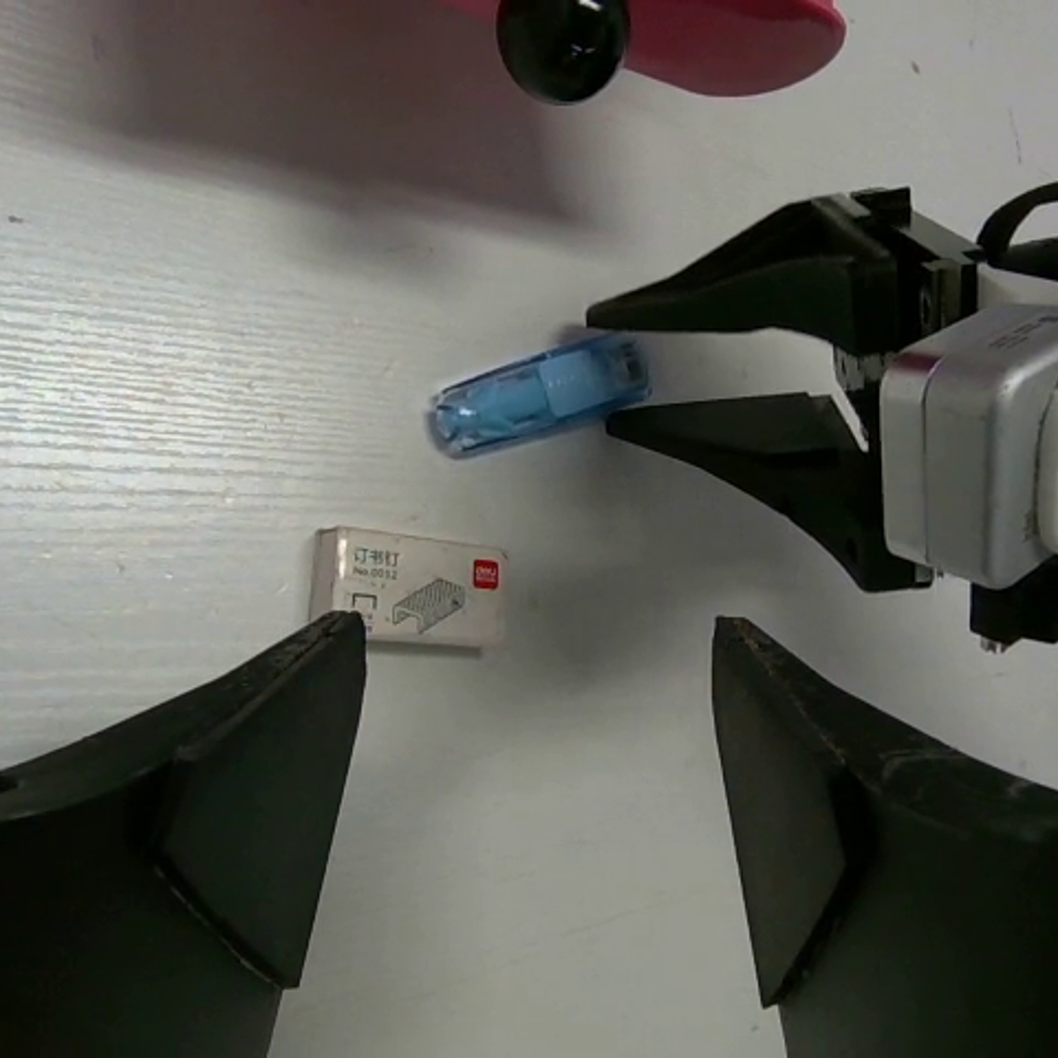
Input: would the light blue pen seen at (532, 397) be more than 0.053 meters across
(Y/N)
Output: N
Input: depth from camera for the light blue pen seen at (532, 397)
Output: I'd estimate 0.274 meters.
